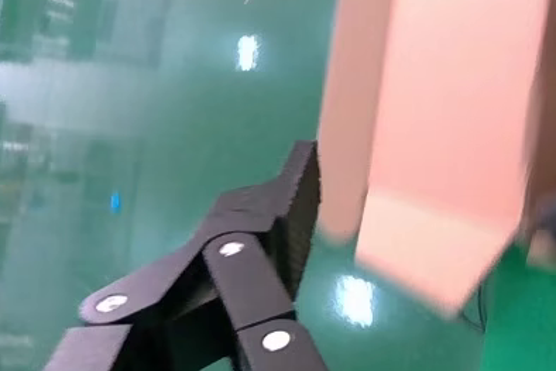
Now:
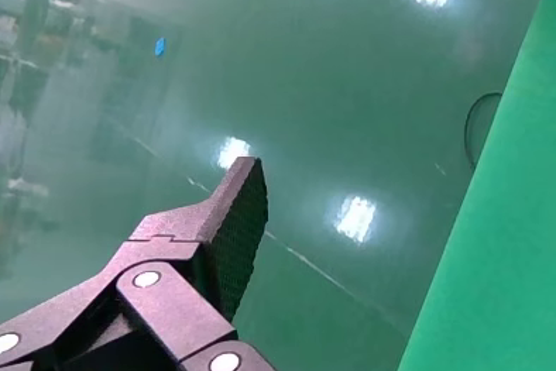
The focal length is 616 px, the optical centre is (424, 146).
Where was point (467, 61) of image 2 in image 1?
hidden
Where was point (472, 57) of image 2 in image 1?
hidden
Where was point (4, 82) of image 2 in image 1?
out of view
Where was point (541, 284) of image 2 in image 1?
out of view
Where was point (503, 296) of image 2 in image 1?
out of view
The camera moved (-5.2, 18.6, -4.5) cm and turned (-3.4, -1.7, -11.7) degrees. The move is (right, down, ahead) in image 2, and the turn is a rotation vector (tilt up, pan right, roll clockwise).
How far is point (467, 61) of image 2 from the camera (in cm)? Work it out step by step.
In image 1: hidden, so can't triangulate
Depth by eye ≈ 115.4 cm
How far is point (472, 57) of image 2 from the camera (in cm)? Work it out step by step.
In image 1: hidden, so can't triangulate
Depth by eye ≈ 114.9 cm
